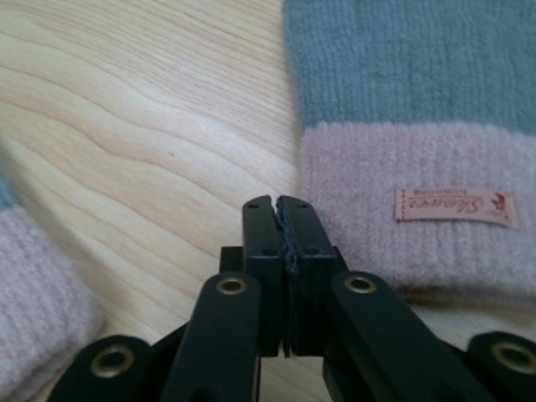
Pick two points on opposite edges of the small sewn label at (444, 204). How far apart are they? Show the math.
Physical size: about 3.5 cm
Edge pixels: (395, 201), (515, 209)
Size in the image = sqrt((515 - 395)^2 + (209 - 201)^2) = 120 px
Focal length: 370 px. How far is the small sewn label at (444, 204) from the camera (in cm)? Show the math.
Distance from the camera = focal length * physical size / size in the image = 370 * 3.5 / 120 = 10.8 cm
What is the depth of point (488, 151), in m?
0.119
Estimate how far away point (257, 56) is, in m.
0.150
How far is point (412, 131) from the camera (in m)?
0.125
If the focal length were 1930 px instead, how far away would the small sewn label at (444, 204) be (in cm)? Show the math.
Distance from the camera = focal length * physical size / size in the image = 1930 * 3.5 / 120 = 56.3 cm
